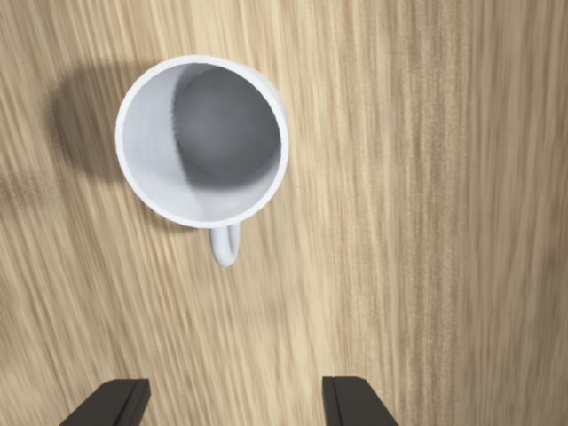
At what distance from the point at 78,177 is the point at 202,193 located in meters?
0.107

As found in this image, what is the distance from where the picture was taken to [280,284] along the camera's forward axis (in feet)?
1.013

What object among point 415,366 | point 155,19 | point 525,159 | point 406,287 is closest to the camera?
point 155,19

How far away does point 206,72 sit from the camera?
25.7 cm

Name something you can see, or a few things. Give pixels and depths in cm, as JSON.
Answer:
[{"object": "mug", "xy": [204, 145], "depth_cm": 27.2}]

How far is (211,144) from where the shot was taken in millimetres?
271

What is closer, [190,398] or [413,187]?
[413,187]

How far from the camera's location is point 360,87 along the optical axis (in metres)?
0.264

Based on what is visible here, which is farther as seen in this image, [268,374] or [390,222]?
[268,374]

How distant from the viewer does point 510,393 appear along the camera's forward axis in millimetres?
341

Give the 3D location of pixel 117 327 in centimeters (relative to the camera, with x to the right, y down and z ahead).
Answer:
(-13.1, 9.0, 32.1)

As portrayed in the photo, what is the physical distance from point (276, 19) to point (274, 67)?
28 mm

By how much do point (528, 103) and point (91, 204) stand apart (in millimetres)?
303

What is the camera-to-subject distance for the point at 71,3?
249 mm

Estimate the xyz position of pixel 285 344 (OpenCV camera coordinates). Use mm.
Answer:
(1, 105, 326)

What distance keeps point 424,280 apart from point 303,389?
135 mm

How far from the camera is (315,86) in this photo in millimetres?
263

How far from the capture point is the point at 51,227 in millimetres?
295
